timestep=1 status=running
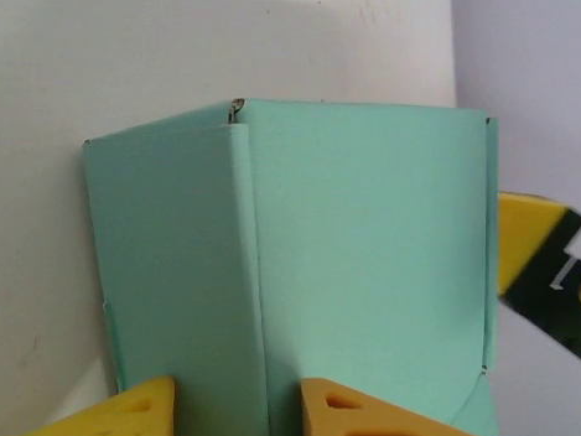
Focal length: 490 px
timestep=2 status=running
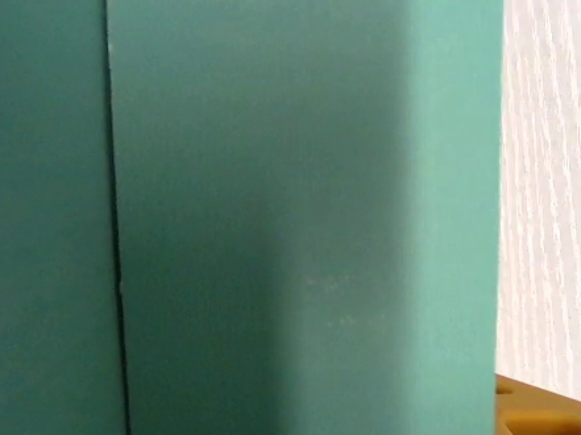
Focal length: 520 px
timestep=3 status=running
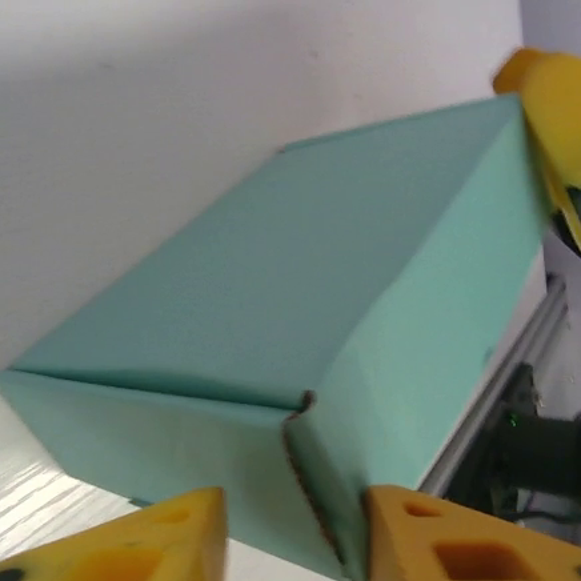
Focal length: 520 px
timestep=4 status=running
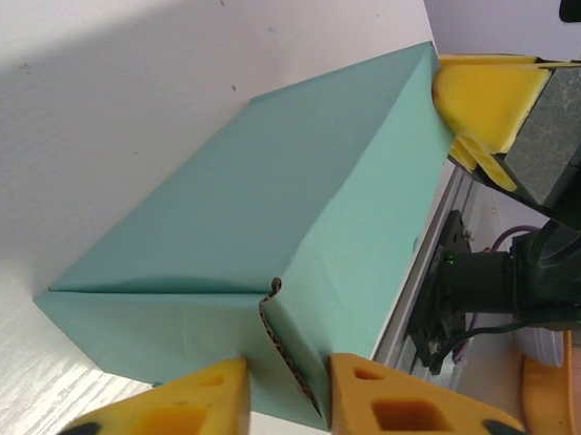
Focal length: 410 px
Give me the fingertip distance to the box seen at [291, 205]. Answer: 3.9 centimeters.
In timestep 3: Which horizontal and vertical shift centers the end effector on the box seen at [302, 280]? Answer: Right: 0.1 centimeters / up: 3.3 centimeters.
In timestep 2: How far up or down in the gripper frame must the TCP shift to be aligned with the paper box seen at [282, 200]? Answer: Up: 4.8 centimeters.
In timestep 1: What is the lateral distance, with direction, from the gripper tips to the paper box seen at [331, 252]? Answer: Right: 1.8 centimeters.
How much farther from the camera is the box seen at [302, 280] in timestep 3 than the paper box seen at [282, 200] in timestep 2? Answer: 5.1 centimeters.
